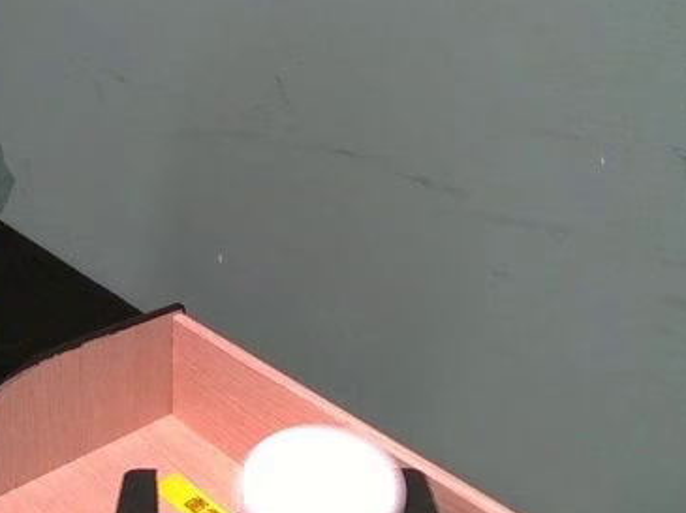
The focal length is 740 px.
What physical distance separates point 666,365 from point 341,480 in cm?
22.7

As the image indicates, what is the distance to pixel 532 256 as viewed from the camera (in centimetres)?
36.7

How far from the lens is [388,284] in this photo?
0.428m

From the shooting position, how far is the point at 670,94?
31.1 cm

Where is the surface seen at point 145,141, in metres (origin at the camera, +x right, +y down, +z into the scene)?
(-0.148, -0.086, 0.542)

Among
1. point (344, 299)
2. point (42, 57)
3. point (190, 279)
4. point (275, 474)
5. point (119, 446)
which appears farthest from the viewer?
point (42, 57)

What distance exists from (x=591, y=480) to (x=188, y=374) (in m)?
0.204

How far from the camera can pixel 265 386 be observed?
0.289 metres

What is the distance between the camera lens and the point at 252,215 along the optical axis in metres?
0.486

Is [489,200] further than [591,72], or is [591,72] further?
[489,200]

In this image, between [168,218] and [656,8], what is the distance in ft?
1.172

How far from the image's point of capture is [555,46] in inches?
13.16

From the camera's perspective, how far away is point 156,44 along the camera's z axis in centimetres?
50.4

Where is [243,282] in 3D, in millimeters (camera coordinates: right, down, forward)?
(-70, 18, 511)

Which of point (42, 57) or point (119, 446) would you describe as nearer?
point (119, 446)

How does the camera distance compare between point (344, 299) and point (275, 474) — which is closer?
point (275, 474)

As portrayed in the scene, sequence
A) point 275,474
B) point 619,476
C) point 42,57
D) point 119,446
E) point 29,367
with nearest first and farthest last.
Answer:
1. point 275,474
2. point 29,367
3. point 119,446
4. point 619,476
5. point 42,57

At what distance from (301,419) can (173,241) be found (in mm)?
302

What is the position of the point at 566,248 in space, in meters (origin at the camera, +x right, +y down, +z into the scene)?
(0.101, -0.003, 0.355)

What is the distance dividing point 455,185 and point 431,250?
4.0 centimetres

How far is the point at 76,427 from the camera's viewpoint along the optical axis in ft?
0.978

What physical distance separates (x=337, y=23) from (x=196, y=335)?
0.193 metres

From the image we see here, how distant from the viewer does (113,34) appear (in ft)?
1.746
